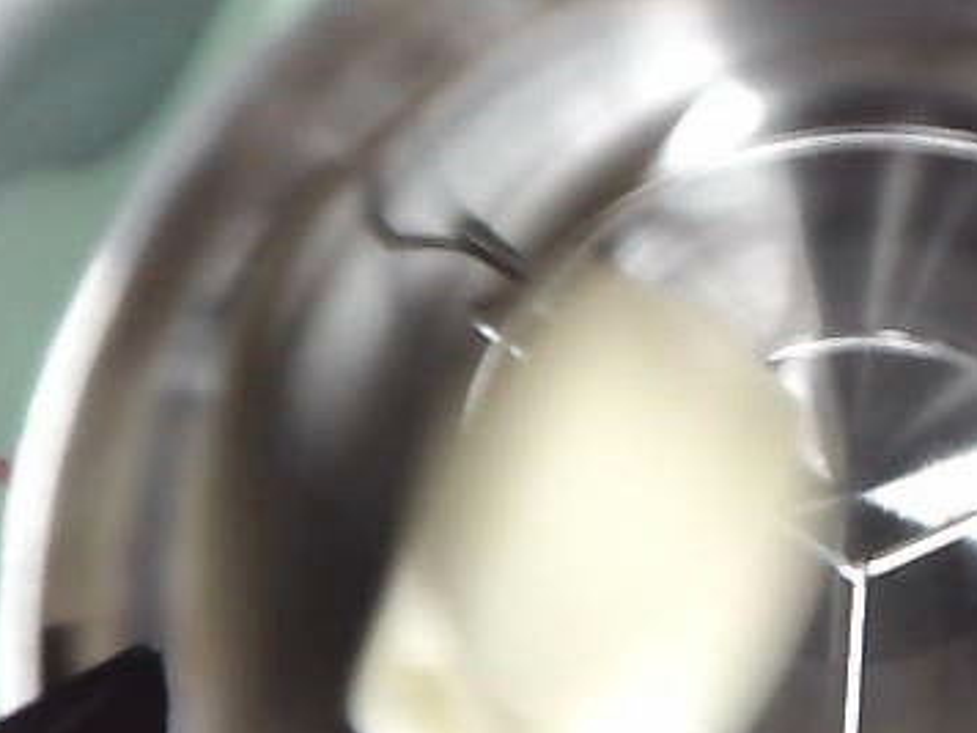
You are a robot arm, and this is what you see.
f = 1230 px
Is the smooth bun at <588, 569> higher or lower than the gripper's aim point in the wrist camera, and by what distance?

0.011 m up

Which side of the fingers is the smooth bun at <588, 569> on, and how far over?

0.004 m left

